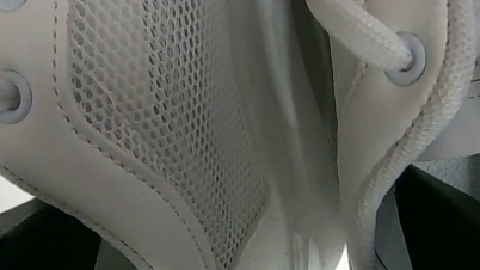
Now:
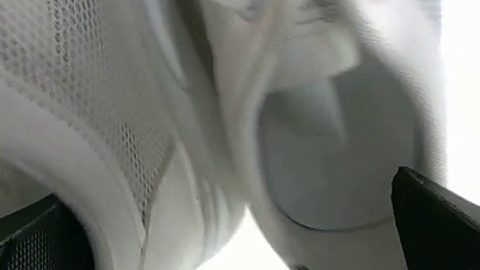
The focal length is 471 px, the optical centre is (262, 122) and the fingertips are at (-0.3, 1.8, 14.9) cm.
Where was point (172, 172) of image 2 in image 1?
[262, 227]
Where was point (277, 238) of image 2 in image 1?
out of view
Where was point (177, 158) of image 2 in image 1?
[270, 209]
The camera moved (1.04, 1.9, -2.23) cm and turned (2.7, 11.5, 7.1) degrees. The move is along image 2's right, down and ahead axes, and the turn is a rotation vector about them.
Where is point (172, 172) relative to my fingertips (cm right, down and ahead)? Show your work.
In image 1: (262, 227)
Lens distortion: small
Corrected for the turn = (262, 227) rotated by (-2.7, -11.5, -7.1) degrees = (181, 258)
Shift in y = 258 − 172 = 86 px
Pixels from centre = 258 − 122 = 136 px
Depth = (focal length × move down − pixels from centre × move ahead) ÷ shift = (471 × 1.9 − 136 × (-2.23)) ÷ 86 = (894.9 − (-303.28)) ÷ 86 = 1198.18 ÷ 86 = 13.9 cm
Right of the camera = (x − centre x) × depth ÷ focal length = (172 − 262) × 13.9 ÷ 471 = -2.7 cm
Down from the camera = (y − centre y) × depth ÷ focal length = (172 − 122) × 13.9 ÷ 471 = 1.5 cm
Offset = (right, down, depth) − fingertips = (-2.7, 1.5, 13.9) − (-0.3, 1.8, 14.9) = (-2.4, -0.3, -1.0) cm
Between the fingers? maybe
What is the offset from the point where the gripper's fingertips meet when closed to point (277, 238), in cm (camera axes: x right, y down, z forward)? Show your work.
In image 1: out of view, so can't triangulate
Depth ≈ 14.6 cm
Right of the camera = (x − centre x) × depth ÷ focal length = (277 − 262) × 14.6 ÷ 471 = 0.5 cm
Down from the camera = (y − centre y) × depth ÷ focal length = (238 − 122) × 14.6 ÷ 471 = 3.6 cm
Offset = (right, down, depth) − fingertips = (0.5, 3.6, 14.6) − (-0.3, 1.8, 14.9) = (0.8, 1.8, -0.3) cm
Between the fingers? yes
